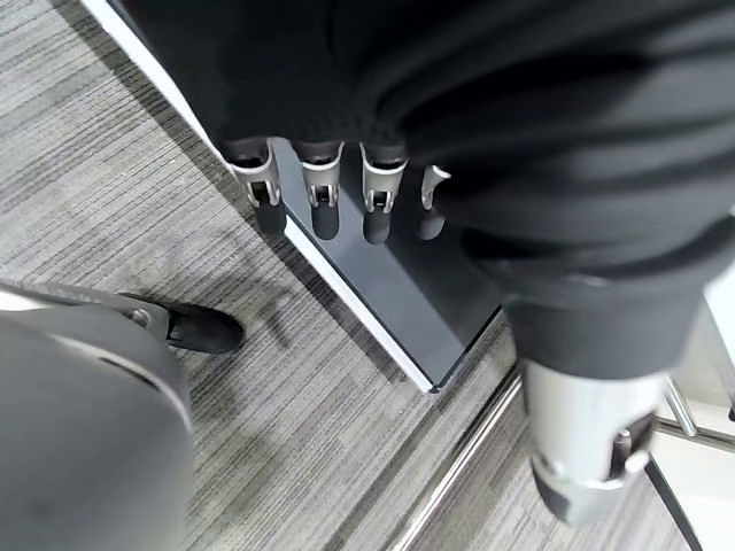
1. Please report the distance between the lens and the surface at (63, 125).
49.2 centimeters.
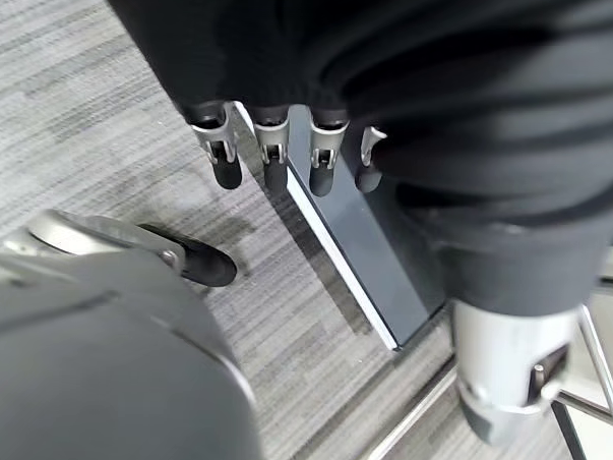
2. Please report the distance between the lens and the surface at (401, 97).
6.3 centimeters.
